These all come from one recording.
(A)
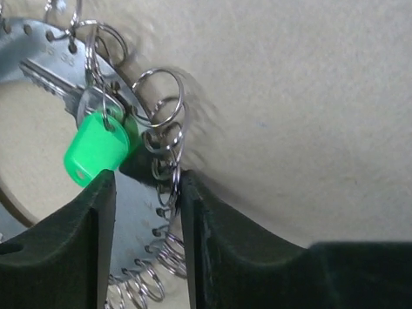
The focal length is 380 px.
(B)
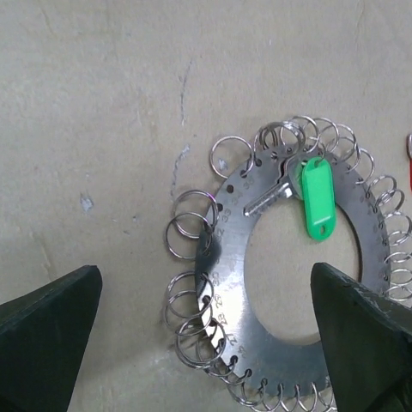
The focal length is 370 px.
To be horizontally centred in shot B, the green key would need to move left.
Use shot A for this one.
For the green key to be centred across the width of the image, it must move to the right.
